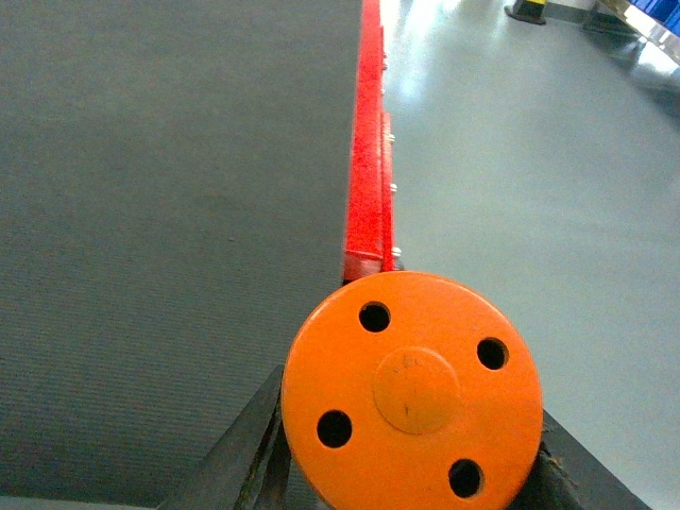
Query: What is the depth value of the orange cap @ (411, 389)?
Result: I'd estimate 7.0 centimetres.
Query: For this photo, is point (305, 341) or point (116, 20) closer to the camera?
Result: The nearer one is point (305, 341).
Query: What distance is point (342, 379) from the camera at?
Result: Approximately 7.1 centimetres.
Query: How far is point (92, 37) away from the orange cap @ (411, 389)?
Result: About 57.9 centimetres, straight-line.
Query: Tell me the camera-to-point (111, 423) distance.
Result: I'd estimate 21.9 centimetres.
